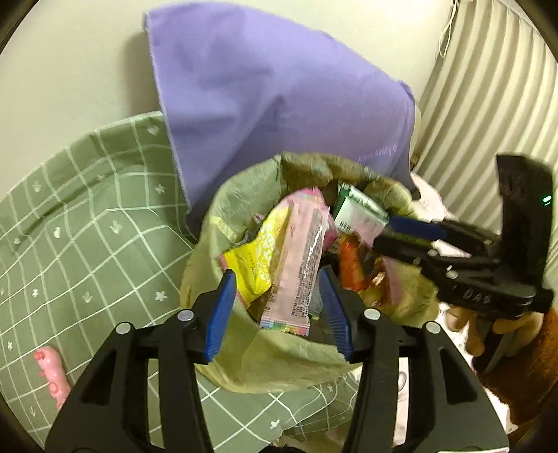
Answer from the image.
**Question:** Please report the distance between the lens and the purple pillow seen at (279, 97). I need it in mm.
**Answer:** 244mm

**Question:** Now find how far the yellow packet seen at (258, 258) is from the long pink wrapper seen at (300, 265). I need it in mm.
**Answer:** 33mm

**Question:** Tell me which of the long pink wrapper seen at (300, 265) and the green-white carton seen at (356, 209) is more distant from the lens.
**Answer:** the green-white carton

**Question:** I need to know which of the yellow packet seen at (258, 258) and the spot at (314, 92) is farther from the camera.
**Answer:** the spot at (314, 92)

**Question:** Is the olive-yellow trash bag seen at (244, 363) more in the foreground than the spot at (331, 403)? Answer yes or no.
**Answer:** yes

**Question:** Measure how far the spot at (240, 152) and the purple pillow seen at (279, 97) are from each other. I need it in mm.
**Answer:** 90mm

